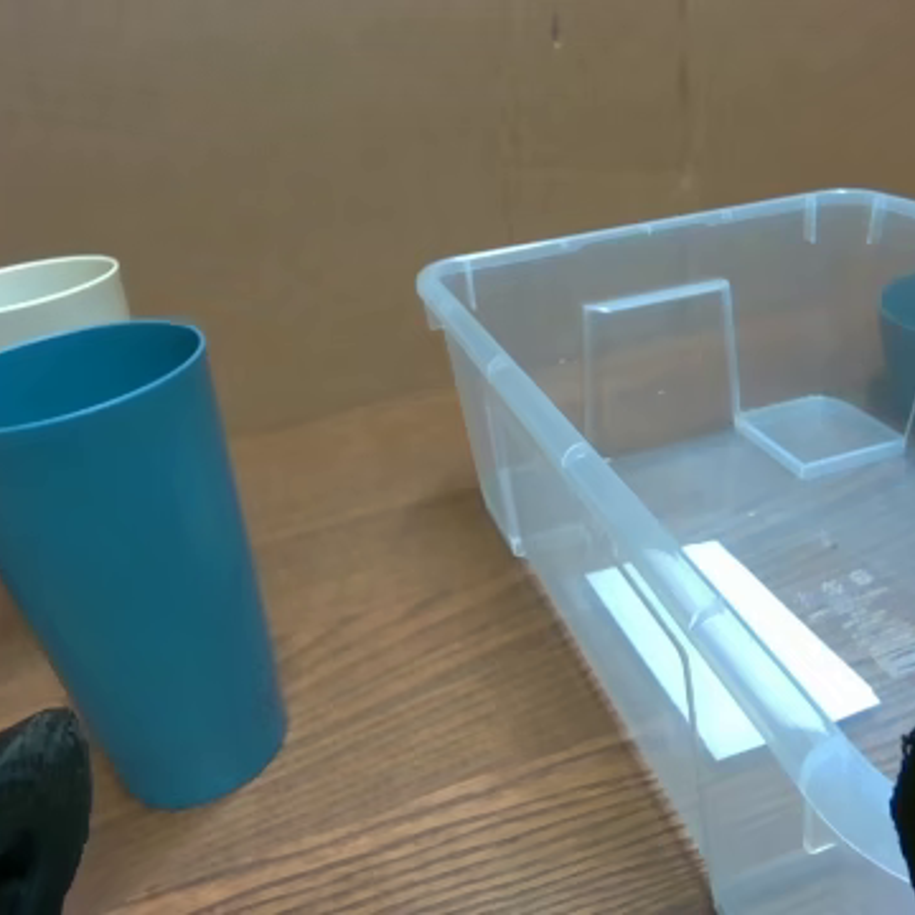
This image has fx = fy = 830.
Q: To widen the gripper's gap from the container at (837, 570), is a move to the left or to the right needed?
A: Left.
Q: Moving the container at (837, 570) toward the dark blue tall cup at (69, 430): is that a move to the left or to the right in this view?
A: Left.
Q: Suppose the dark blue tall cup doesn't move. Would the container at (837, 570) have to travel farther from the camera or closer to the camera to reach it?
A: Closer.
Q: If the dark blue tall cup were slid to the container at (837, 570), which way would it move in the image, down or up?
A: Down.
